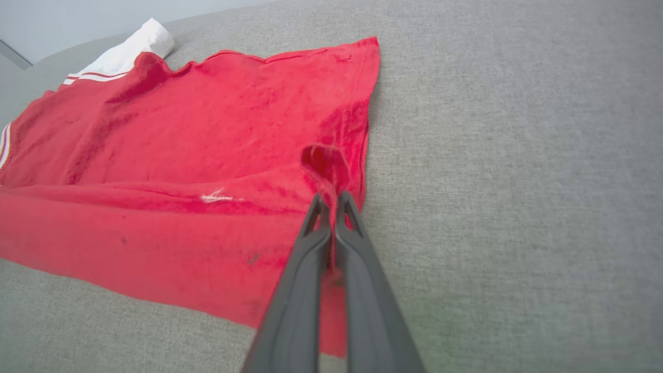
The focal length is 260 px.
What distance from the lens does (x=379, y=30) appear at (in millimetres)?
243

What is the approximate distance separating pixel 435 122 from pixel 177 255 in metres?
0.185

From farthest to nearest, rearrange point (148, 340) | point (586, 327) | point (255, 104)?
1. point (255, 104)
2. point (148, 340)
3. point (586, 327)

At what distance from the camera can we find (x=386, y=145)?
0.173 metres

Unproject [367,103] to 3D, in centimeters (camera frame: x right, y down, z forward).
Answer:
(2.7, -5.8, 18.2)

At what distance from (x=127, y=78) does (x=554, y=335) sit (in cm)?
38.4

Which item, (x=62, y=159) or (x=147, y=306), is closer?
(x=147, y=306)

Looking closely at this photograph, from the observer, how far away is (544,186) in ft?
0.468

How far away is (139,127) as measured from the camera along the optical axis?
234mm

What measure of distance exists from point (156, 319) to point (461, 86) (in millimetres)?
265

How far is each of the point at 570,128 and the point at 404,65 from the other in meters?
0.124

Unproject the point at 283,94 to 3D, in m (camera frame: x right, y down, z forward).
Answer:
(-0.040, -0.077, 0.215)

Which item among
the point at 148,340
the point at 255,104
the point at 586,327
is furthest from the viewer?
the point at 255,104

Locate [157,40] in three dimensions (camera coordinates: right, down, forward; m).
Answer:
(-0.201, -0.167, 0.286)

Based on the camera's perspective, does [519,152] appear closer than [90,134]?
Yes

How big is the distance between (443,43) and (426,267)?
190 mm

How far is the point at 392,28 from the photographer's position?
0.241m

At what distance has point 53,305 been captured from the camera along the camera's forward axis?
176mm

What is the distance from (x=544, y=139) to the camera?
15.6 cm

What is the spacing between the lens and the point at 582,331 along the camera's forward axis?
11.2 centimetres

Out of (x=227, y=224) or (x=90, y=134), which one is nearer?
(x=227, y=224)

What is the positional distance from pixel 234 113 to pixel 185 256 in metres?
0.125

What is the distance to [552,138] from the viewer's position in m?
0.155
